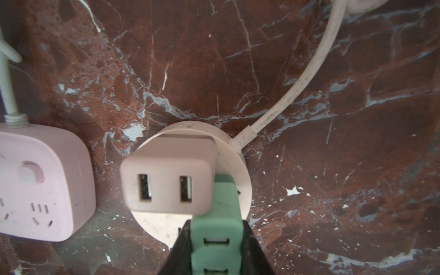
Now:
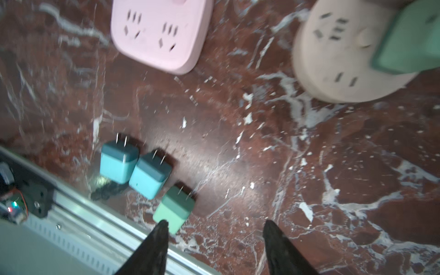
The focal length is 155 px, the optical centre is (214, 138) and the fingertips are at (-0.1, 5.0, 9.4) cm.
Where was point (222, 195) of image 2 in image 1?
out of view
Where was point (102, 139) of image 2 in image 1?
out of view
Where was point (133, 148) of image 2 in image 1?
out of view
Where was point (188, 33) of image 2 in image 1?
[61, 210]
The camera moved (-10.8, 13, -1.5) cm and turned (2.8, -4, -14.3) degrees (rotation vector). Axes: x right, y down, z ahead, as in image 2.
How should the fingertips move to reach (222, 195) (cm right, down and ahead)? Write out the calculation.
Same point in image 1: out of view, so can't triangulate
Depth by eye ≈ 21.6 cm
Right of the camera ≈ 1.1 cm
Down from the camera ≈ 7.4 cm
Offset = (right, down, depth) - fingertips = (1.1, 7.4, 21.6) - (-0.1, 5.0, 9.4) = (1.2, 2.4, 12.2) cm
Between the fingers? no
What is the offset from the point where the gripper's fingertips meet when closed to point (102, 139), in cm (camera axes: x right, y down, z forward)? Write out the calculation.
Same point in image 1: out of view, so can't triangulate
Depth by eye ≈ 23.7 cm
Right of the camera = (x - centre x) * depth / focal length = (102 - 214) * 23.7 / 155 = -17.1 cm
Down from the camera = (y - centre y) * depth / focal length = (139 - 138) * 23.7 / 155 = 0.2 cm
Offset = (right, down, depth) - fingertips = (-17.1, 0.2, 23.7) - (-0.1, 5.0, 9.4) = (-17.0, -4.8, 14.3) cm
Between the fingers? no
